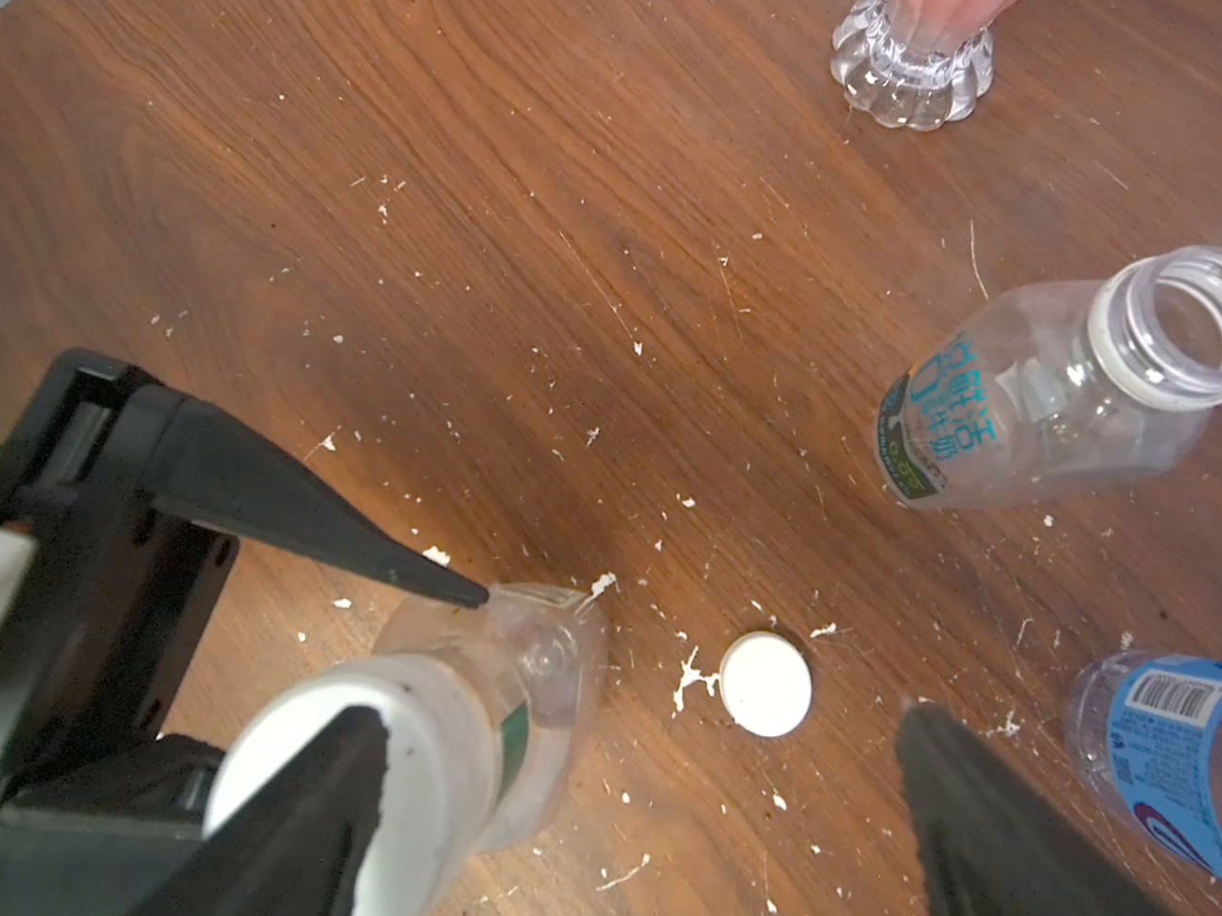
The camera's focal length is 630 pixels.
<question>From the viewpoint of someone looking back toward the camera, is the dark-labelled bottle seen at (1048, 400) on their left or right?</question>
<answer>Left.</answer>
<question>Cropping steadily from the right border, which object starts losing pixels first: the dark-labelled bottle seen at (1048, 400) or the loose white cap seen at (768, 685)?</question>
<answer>The dark-labelled bottle.</answer>
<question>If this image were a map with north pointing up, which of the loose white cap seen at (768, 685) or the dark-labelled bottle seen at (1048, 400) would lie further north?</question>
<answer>The dark-labelled bottle.</answer>
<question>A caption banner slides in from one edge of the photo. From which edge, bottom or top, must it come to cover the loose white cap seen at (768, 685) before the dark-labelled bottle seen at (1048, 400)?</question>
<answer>Bottom.</answer>
